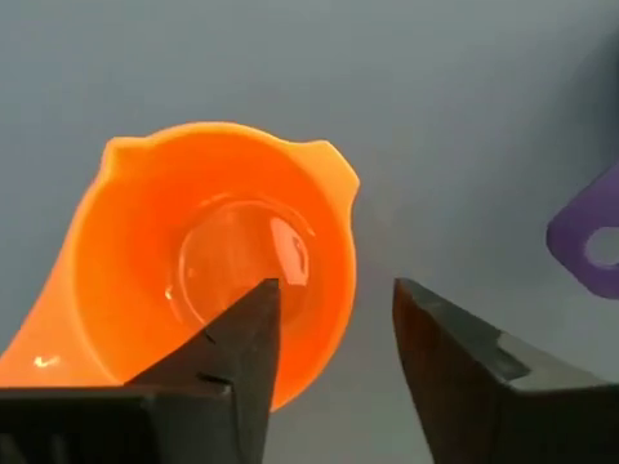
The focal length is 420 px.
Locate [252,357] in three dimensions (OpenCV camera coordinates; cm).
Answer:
(-1.0, 2.1, 7.0)

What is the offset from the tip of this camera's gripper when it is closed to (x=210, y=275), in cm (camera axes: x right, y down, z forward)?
(-4.2, -0.5, 2.8)

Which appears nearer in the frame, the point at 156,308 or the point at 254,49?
the point at 156,308

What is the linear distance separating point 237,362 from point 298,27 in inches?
5.65

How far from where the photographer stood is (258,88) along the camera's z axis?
0.168 metres

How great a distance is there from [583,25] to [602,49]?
0.037ft

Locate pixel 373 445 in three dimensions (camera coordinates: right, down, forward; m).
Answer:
(0.023, 0.078, 0.153)

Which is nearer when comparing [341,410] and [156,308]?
[156,308]

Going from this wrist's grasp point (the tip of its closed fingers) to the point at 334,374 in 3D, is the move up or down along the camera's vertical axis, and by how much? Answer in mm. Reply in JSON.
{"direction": "down", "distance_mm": 34}

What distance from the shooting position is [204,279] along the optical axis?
0.137m

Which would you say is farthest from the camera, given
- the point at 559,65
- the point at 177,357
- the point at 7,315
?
the point at 7,315

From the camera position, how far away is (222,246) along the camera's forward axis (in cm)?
13.8

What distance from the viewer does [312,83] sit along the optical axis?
6.48 inches

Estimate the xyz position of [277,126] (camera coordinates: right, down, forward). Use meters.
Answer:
(-0.012, -0.041, 0.166)

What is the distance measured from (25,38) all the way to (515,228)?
8.60 inches

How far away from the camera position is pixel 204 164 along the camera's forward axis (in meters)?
0.116

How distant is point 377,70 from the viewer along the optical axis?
16.1cm

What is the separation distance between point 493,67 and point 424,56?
0.083ft

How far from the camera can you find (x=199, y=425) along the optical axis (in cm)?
4.5

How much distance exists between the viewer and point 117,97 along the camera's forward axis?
0.580 feet

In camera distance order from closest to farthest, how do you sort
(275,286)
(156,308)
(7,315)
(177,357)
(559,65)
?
1. (177,357)
2. (275,286)
3. (156,308)
4. (559,65)
5. (7,315)

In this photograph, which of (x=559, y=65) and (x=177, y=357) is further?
(x=559, y=65)

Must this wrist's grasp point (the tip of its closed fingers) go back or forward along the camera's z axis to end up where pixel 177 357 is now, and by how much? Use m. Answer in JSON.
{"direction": "back", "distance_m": 0.043}

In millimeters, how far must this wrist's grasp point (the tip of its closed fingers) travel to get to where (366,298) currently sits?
49

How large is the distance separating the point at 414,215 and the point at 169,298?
0.296 ft

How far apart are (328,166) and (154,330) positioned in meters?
0.068

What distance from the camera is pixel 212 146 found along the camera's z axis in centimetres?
10.9
